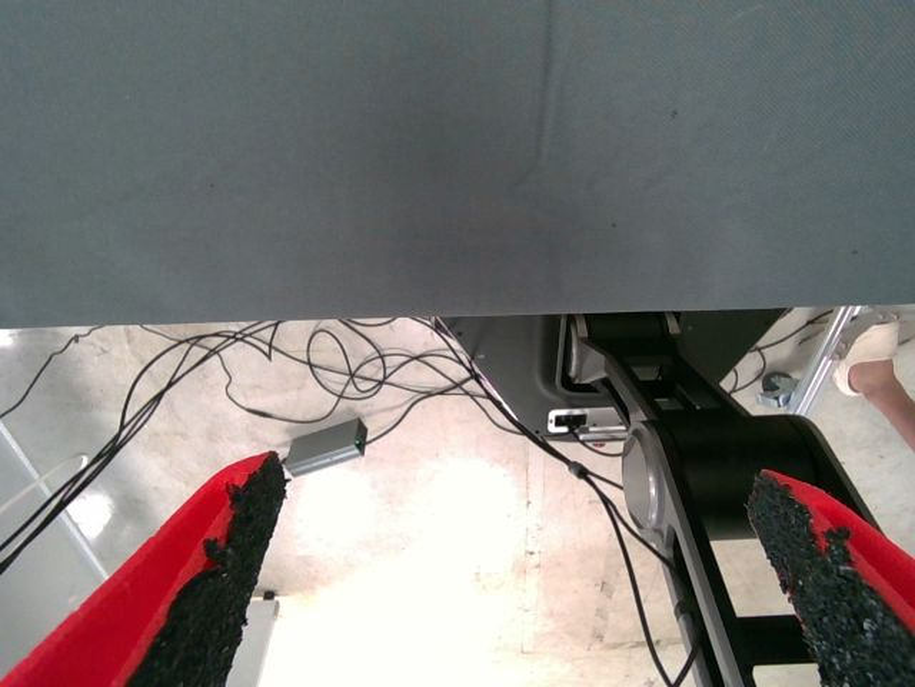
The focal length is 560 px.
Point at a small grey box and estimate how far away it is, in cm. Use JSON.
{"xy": [326, 448], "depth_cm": 134.9}
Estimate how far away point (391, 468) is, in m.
1.465
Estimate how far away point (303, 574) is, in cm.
173.8
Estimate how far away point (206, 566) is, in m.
0.071
